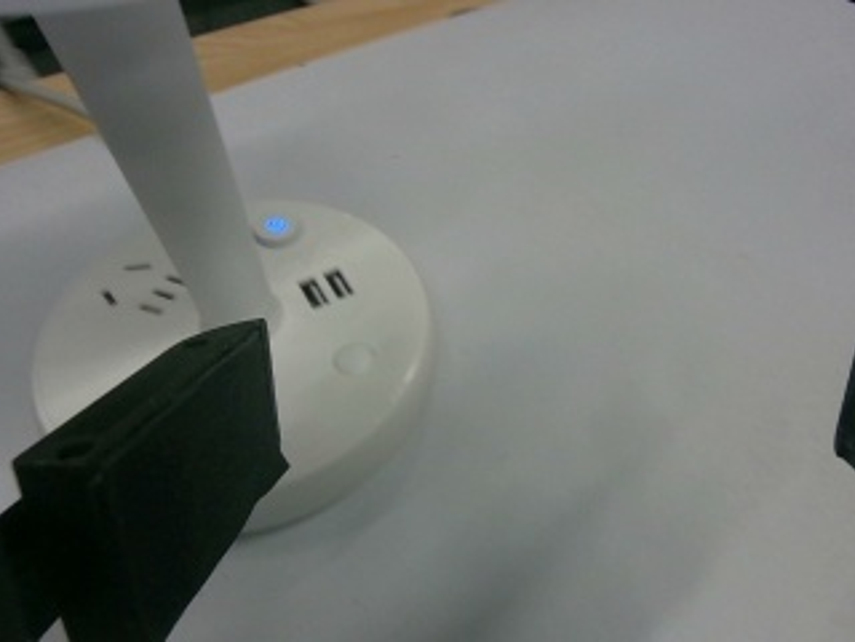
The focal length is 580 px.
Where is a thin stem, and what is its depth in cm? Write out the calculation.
Location: (169, 161)
Endpoints: (127, 179), (218, 128)
Size in the image = √((218 − 127)² + (179 − 128)²) = 104 px
Actual size ≈ 2.2 cm
Depth = focal length × actual size / size in the image = 580 × 2.2 / 104 = 12.3 cm
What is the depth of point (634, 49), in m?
0.371
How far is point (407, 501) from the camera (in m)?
0.178
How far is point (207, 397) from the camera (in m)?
0.072
